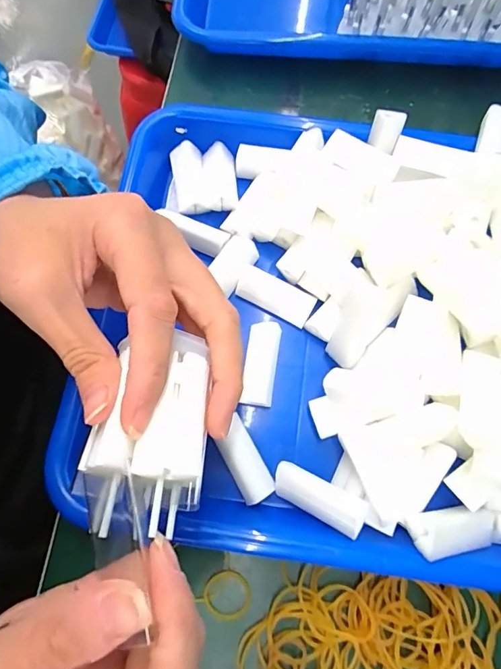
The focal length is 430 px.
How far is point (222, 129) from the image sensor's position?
27.2cm

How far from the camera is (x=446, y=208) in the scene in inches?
9.01

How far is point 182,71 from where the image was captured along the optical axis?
31.1 centimetres

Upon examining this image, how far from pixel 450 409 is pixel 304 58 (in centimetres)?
27.3

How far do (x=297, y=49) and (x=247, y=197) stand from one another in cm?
13.2

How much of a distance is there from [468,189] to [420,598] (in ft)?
0.708

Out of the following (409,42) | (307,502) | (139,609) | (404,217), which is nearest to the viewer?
(139,609)

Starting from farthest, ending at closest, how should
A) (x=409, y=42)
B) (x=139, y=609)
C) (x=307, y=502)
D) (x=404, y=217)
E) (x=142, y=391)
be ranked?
(x=409, y=42) → (x=404, y=217) → (x=307, y=502) → (x=142, y=391) → (x=139, y=609)

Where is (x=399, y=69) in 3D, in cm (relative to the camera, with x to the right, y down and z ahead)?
(11.2, -19.9, 31.7)

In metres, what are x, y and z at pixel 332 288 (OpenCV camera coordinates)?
(0.046, -0.026, 0.238)

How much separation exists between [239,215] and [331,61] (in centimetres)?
15.8

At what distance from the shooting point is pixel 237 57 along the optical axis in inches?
12.37

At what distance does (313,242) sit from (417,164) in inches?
3.00

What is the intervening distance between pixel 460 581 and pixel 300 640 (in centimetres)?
8.3

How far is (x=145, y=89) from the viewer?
0.684 m

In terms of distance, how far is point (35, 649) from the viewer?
11.6 centimetres

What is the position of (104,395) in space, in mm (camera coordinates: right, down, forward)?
(-51, 21, 151)

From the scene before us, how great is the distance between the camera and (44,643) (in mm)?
117

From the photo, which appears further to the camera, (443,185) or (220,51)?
(220,51)

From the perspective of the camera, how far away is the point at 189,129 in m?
0.274

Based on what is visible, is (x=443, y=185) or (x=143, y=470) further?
(x=443, y=185)

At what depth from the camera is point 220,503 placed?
0.224m

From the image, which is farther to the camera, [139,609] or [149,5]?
[149,5]
